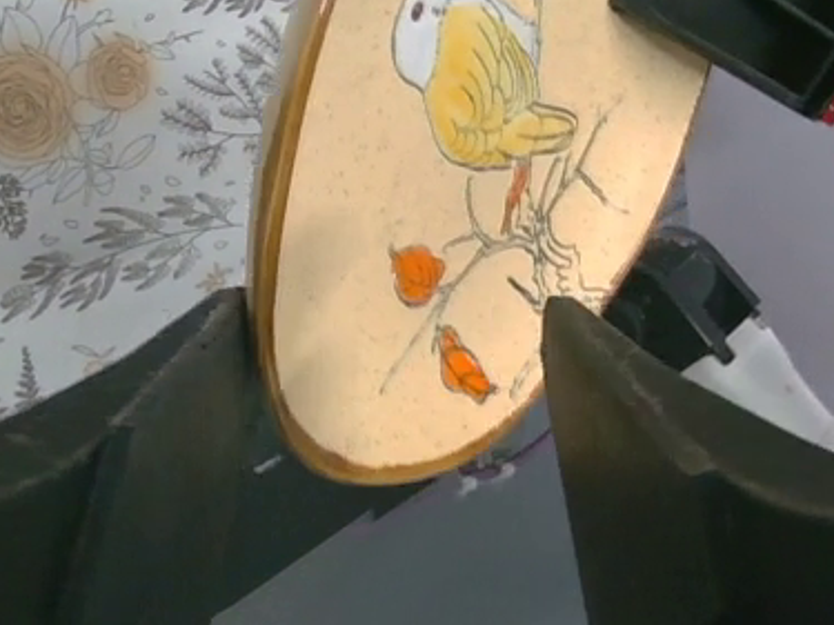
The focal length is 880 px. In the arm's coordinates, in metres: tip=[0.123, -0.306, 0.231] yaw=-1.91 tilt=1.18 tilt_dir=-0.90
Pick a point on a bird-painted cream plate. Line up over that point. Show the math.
Bird-painted cream plate: pixel (474, 134)
Where the gripper would land: (310, 308)
Gap right in the picture ~ 0.054 m
Gap up in the picture ~ 0.036 m
Picture right, in the arm's axes = (cos(yaw), sin(yaw)) = (cos(-1.91), sin(-1.91)) = (-0.333, -0.943)
Picture up, in the arm's axes = (-sin(yaw), cos(yaw)) = (0.943, -0.333)
Move = gap right * picture right + gap up * picture up = 0.054 * (-0.333, -0.943) + 0.036 * (0.943, -0.333) = (0.016, -0.063) m
Goal = tip + move = (0.123, -0.306) + (0.016, -0.063) = (0.139, -0.369) m
Length of the move = sqrt(0.016**2 + (-0.063)**2) = 0.065 m
Already lined up (within 0.02 m)? 0.065 >= 0.02, so no
